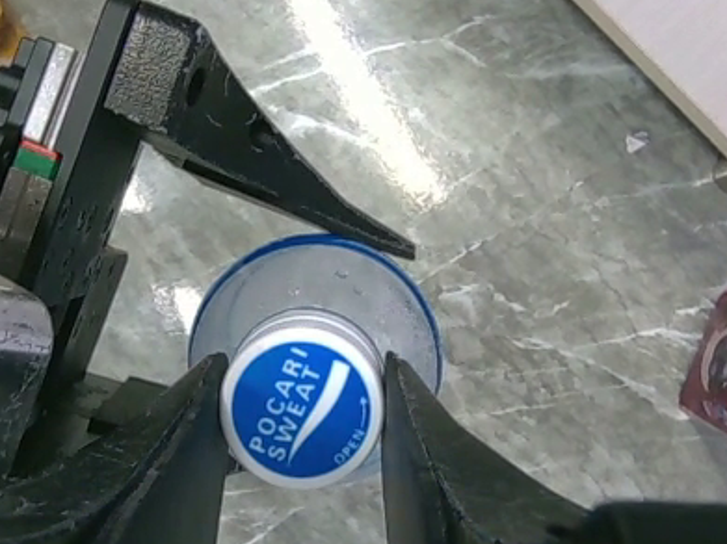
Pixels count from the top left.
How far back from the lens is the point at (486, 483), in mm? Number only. 83
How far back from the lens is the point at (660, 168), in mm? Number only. 413
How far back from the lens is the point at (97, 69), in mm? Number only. 127
